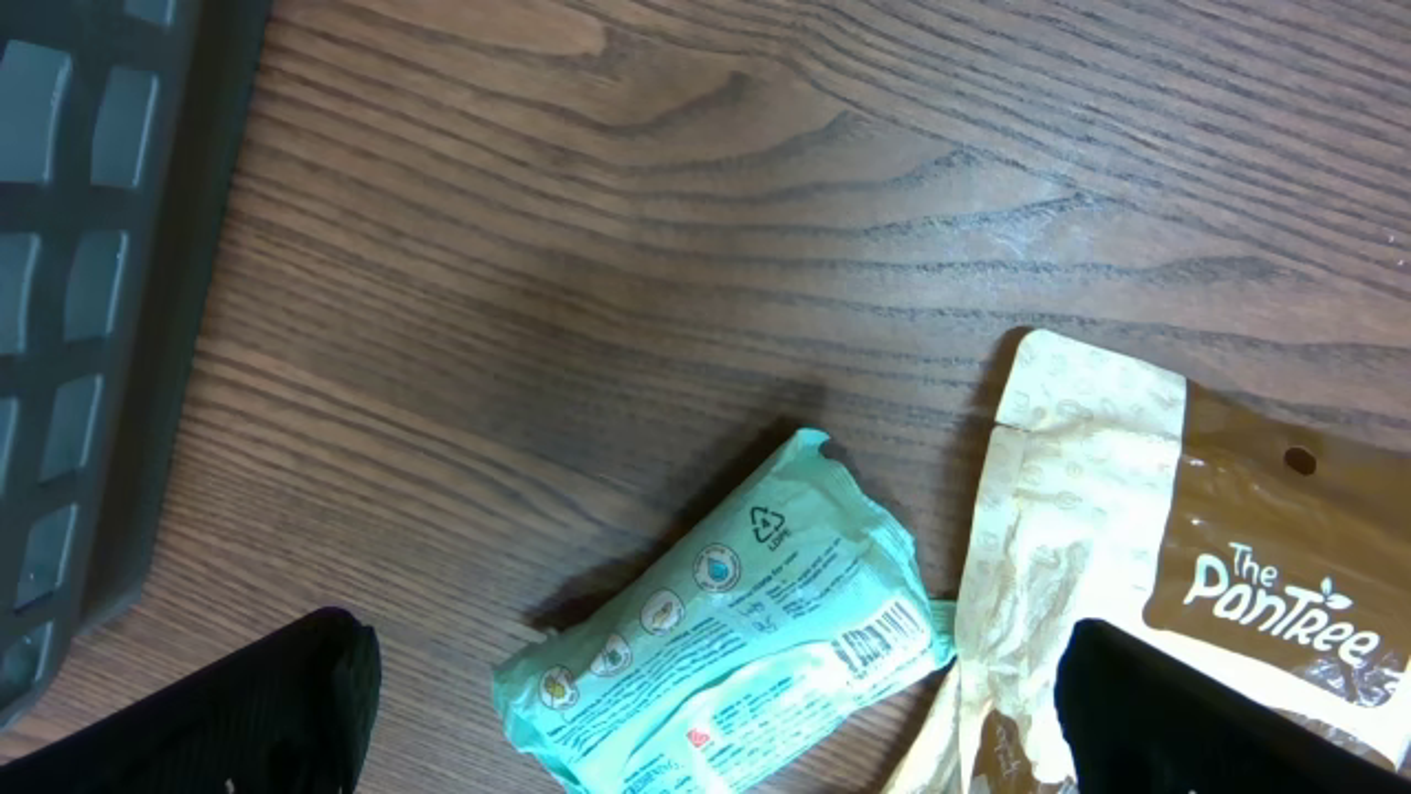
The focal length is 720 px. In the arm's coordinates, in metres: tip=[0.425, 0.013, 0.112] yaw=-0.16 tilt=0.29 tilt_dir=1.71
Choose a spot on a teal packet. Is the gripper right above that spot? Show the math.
Teal packet: at (772, 629)
Going straight down, the gripper lands at: (740, 443)
Error right in the image ≈ 0.011 m
Error up in the image ≈ -0.046 m
Image right, in the arm's axes = (cos(yaw), sin(yaw)) = (cos(-0.16), sin(-0.16)) = (0.987, -0.159)
Image up, in the arm's axes = (-sin(yaw), cos(yaw)) = (0.159, 0.987)
Move = error right × image right + error up × image up = 0.011 × (0.987, -0.159) + (-0.046) × (0.159, 0.987) = (0.004, -0.047) m
Target = tip + move = (0.425, 0.013) + (0.004, -0.047) = (0.429, -0.034) m
Length of the move = √(0.004² + (-0.047)²) = 0.047 m
Lined up (within 0.02 m)? 0.047 ≥ 0.02, so no
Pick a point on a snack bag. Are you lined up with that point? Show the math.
Snack bag: at (1193, 521)
Going straight down, the gripper lands at: (740, 443)
Error right in the image ≈ 0.112 m
Error up in the image ≈ -0.008 m
Image right, in the arm's axes = (cos(yaw), sin(yaw)) = (cos(-0.16), sin(-0.16)) = (0.987, -0.159)
Image up, in the arm's axes = (-sin(yaw), cos(yaw)) = (0.159, 0.987)
Move = error right × image right + error up × image up = 0.112 × (0.987, -0.159) + (-0.008) × (0.159, 0.987) = (0.109, -0.026) m
Target = tip + move = (0.425, 0.013) + (0.109, -0.026) = (0.534, -0.013) m
Length of the move = √(0.109² + (-0.026)²) = 0.112 m
Lined up (within 0.02 m)? 0.112 ≥ 0.02, so no
